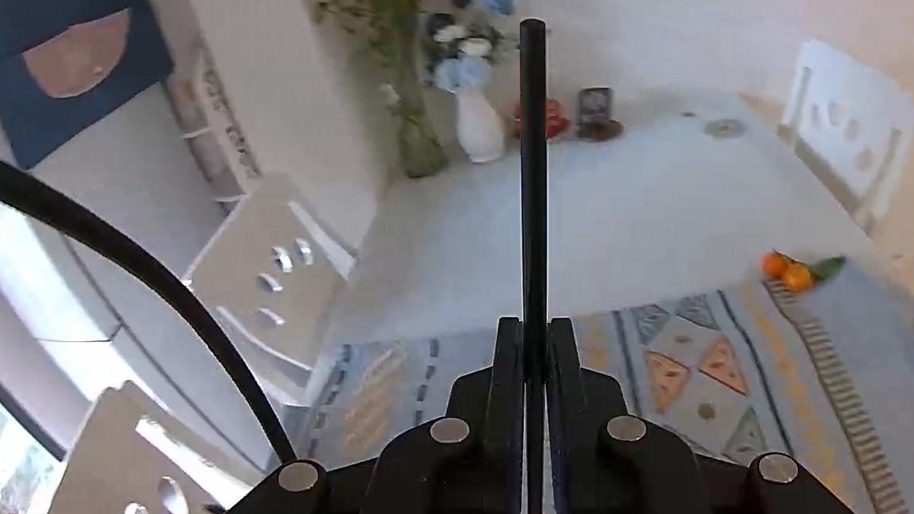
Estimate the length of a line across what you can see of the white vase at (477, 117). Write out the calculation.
Real span ≈ 15.3 cm
Edges: (474, 89), (484, 162)
Span in the image = sqrt((484 - 474)^2 + (162 - 89)^2) = 74 px
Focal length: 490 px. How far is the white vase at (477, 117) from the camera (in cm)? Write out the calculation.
Depth = focal length * real span / span in the image = 490 * 15.3 / 74 = 101.3 cm
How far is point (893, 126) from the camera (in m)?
0.574
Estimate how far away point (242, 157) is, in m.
0.895
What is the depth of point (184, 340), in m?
0.941
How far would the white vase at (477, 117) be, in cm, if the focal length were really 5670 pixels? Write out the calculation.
Depth = focal length * real span / span in the image = 5670 * 15.3 / 74 = 1172.3 cm
